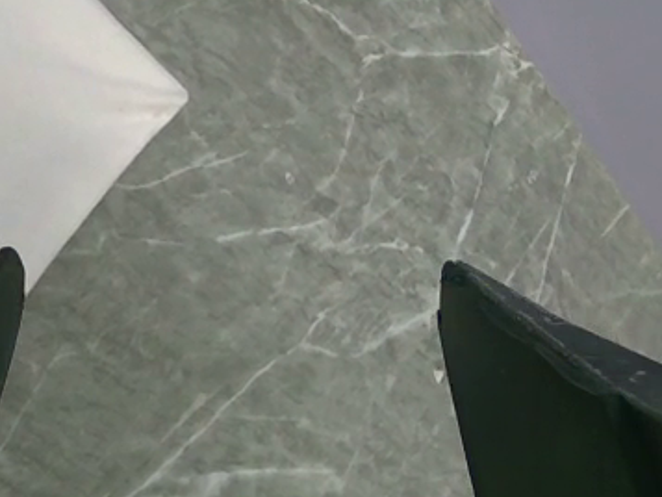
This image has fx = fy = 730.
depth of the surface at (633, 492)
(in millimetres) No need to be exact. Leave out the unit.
78

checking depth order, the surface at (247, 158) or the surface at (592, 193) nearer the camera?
surface at (247, 158)

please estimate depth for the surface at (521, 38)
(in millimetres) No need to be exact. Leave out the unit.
624

